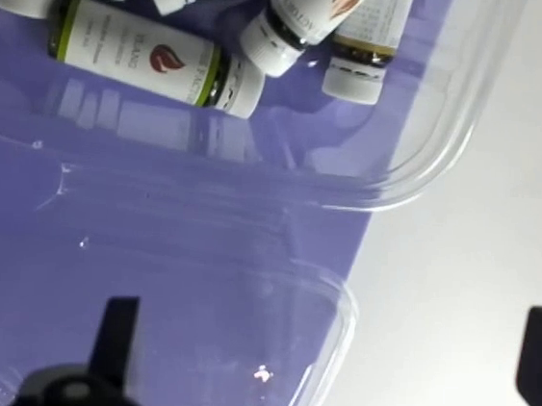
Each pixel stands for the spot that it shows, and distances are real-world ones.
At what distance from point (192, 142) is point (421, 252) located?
4.49 inches

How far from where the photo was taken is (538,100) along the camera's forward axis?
307 millimetres

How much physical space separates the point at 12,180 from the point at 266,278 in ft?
0.380

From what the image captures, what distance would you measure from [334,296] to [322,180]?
56 mm

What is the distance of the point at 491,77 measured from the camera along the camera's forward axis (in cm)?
30.0

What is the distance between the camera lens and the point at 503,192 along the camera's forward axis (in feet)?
1.043

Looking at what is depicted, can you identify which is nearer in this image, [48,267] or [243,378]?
[48,267]

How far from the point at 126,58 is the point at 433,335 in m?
0.191

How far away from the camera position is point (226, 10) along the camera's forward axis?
0.876 ft

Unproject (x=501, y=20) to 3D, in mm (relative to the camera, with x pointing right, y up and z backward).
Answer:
(89, 71, -293)

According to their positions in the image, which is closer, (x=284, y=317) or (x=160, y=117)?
(x=160, y=117)

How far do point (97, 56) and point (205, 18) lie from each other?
44 millimetres

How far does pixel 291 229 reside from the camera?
30.6 cm

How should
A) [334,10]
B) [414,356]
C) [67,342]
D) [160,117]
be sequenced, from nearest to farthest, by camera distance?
[334,10], [160,117], [67,342], [414,356]

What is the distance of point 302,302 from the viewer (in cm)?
31.9

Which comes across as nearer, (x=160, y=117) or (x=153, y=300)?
(x=160, y=117)

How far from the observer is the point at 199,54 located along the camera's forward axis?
25.8 centimetres

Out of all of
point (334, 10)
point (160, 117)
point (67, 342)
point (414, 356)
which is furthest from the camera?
point (414, 356)

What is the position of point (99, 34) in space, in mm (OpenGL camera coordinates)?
(-60, 59, -247)

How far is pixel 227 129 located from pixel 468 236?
119 millimetres

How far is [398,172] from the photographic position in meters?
0.306

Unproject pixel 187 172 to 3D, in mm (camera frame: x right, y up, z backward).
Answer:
(-35, 12, -290)

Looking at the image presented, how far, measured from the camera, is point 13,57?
0.869 feet
